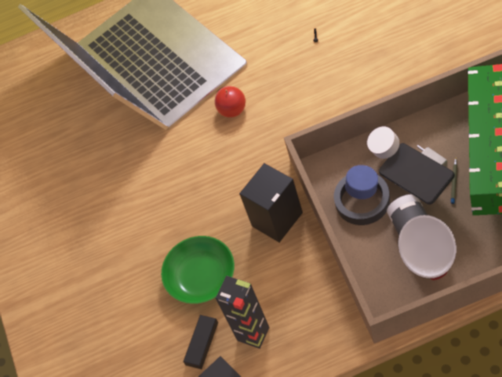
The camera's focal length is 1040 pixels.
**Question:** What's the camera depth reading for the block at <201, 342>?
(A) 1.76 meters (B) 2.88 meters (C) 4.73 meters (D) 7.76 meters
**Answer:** A

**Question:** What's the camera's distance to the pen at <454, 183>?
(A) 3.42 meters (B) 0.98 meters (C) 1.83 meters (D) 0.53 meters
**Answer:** C

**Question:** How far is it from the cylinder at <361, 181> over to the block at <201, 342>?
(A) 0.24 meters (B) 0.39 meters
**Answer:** B

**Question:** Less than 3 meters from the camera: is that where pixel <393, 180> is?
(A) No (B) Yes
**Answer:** B

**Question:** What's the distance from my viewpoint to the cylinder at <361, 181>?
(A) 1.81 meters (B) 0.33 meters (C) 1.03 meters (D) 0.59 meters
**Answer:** A

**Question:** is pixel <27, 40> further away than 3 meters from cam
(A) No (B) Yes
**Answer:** A

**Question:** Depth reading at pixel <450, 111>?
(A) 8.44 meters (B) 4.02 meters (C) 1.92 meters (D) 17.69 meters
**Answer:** C

